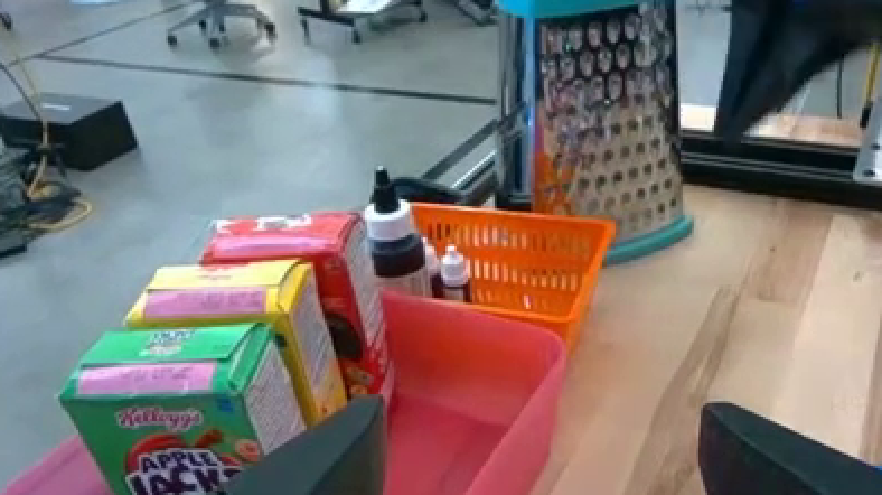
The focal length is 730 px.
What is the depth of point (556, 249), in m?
0.48
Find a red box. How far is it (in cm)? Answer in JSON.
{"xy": [316, 238], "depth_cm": 34.5}
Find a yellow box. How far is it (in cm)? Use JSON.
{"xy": [260, 292], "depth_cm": 30.6}
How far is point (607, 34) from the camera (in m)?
0.46
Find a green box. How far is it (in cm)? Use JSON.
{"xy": [182, 404], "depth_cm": 26.8}
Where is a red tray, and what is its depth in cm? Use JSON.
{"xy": [480, 363], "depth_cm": 39.6}
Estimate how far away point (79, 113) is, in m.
2.94
